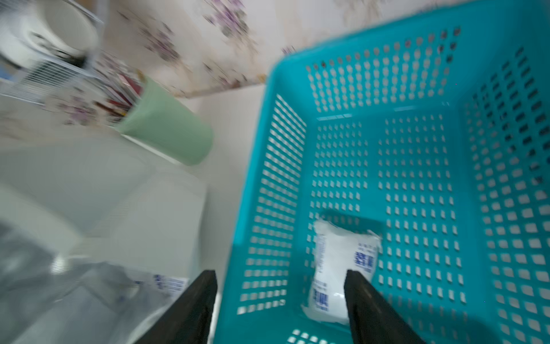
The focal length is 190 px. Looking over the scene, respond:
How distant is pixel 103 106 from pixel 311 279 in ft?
1.427

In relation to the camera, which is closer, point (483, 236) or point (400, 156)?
point (483, 236)

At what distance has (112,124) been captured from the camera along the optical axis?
317 mm

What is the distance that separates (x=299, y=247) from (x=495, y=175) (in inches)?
8.68

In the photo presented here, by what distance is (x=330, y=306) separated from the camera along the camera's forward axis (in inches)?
7.83

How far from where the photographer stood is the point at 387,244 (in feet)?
0.753

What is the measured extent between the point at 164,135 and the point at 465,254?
1.479ft

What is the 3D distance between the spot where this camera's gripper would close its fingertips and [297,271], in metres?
0.185

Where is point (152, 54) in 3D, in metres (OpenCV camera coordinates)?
(-0.319, -0.278, 0.492)

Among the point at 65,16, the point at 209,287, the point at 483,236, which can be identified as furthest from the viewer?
the point at 65,16

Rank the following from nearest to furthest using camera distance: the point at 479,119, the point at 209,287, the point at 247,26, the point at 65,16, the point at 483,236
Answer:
the point at 209,287 → the point at 483,236 → the point at 479,119 → the point at 65,16 → the point at 247,26

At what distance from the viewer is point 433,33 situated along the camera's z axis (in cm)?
20.9

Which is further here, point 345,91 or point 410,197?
point 345,91

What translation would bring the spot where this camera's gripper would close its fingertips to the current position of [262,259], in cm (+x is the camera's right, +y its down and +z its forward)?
(-1.7, 4.4, 12.7)

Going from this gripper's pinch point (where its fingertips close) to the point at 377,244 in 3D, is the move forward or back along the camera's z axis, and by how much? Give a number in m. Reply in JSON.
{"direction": "forward", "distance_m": 0.113}

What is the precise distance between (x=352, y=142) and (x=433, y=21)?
0.491 feet

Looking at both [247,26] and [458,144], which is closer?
[458,144]

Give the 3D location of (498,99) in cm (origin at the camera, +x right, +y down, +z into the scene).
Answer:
(22.0, -6.6, 19.0)

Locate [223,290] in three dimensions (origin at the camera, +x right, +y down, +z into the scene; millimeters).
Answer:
(-50, 105, 182)

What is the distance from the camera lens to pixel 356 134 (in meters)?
0.295

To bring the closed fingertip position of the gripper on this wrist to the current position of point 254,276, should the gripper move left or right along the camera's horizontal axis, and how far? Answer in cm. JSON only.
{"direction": "left", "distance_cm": 2.5}

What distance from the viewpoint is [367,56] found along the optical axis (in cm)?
24.2

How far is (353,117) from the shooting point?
30.7cm

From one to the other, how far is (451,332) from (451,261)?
6.0 cm

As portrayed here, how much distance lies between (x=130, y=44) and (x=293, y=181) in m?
0.537

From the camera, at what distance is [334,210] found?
26.9cm

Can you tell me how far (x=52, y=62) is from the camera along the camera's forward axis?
27.8cm
